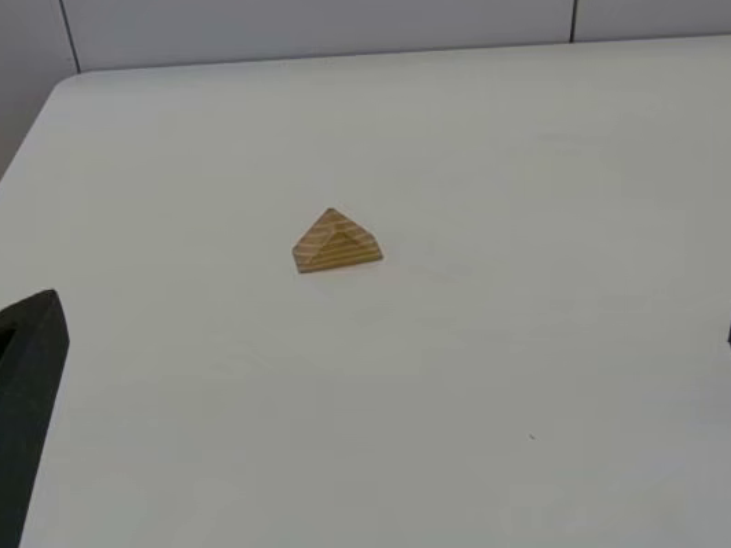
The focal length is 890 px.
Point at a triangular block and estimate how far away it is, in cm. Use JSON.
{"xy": [337, 243], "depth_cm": 49.3}
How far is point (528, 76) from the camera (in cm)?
66.8
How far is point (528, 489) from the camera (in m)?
0.37
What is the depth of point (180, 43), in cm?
70.8
